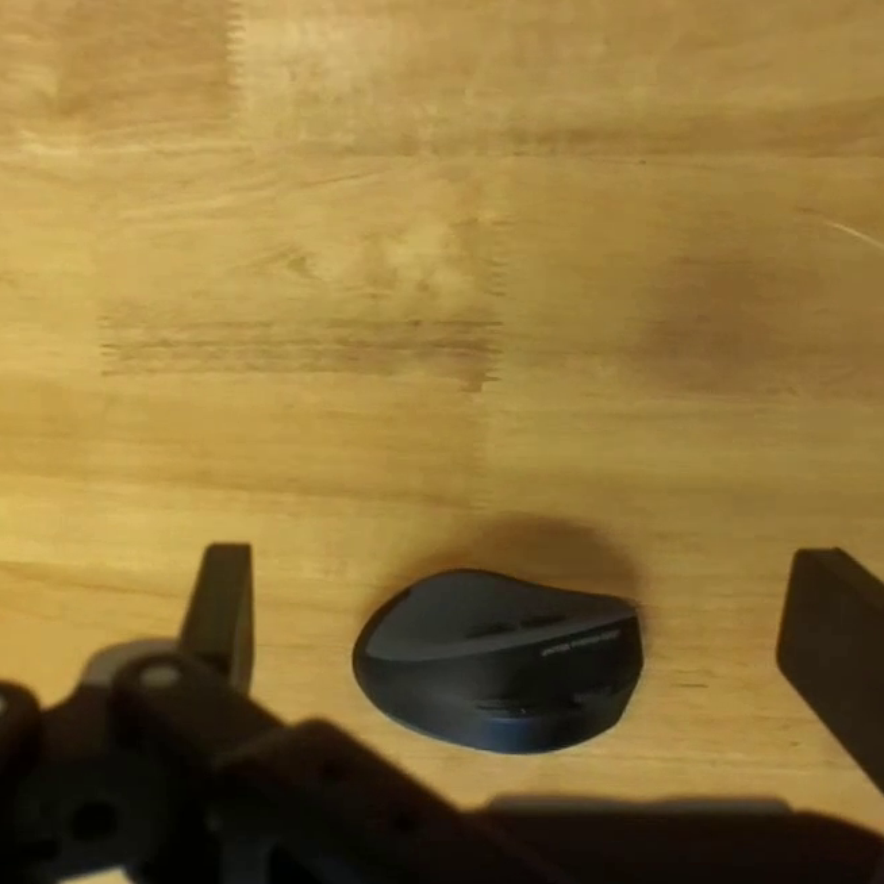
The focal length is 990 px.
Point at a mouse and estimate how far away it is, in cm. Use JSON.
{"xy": [496, 671], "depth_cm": 34.1}
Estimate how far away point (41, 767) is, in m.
0.108
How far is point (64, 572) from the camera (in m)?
0.394
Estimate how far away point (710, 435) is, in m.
0.335
